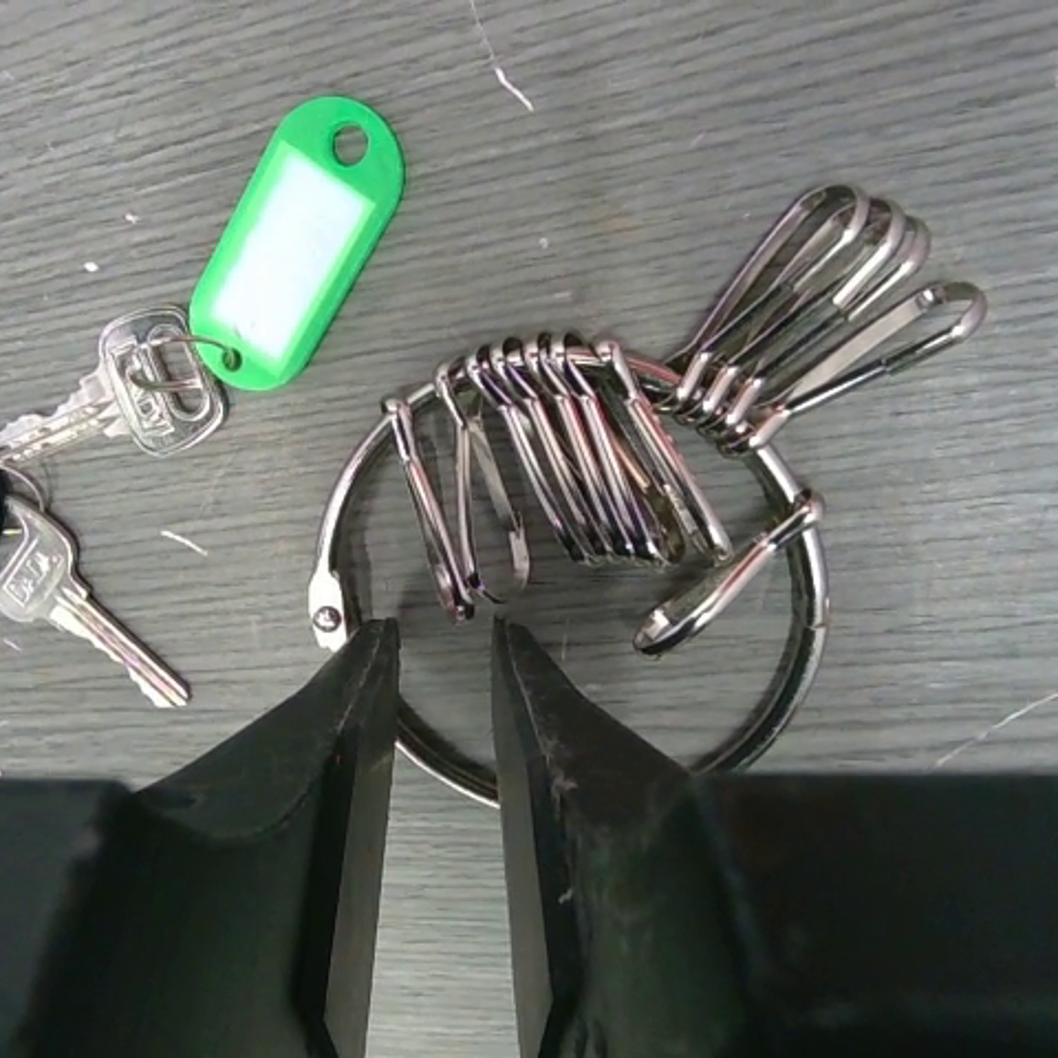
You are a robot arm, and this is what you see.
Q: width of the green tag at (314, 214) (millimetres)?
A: 22 mm
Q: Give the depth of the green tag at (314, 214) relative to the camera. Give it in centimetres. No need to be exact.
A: 13 cm
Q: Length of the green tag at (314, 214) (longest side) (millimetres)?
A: 49 mm
